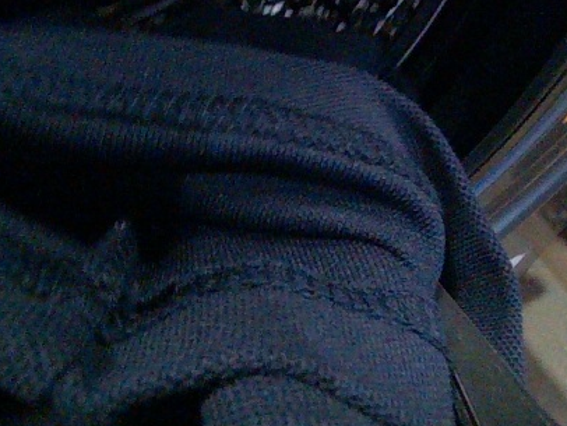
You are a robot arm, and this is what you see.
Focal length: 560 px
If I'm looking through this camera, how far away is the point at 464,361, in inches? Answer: Maybe 2.7 inches.
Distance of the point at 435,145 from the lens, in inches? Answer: 3.8 inches.
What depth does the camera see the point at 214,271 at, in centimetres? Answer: It's roughly 6.8 centimetres from the lens.
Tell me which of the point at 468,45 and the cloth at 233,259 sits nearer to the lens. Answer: The nearer one is the cloth at 233,259.
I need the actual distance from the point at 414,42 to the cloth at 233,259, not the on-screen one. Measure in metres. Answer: They're about 0.384 metres apart.
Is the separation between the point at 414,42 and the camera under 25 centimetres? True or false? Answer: false
